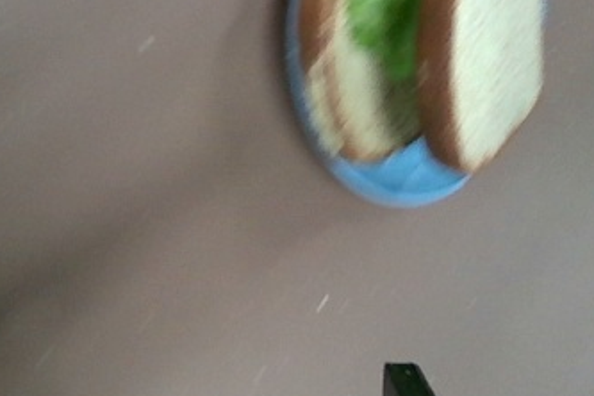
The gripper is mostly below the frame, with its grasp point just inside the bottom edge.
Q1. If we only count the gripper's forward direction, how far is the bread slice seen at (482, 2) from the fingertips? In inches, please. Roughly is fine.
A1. 7 in

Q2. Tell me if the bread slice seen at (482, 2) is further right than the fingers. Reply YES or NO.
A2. YES

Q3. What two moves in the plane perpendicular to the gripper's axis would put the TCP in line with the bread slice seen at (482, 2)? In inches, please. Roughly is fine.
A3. right by 5 in and up by 4 in

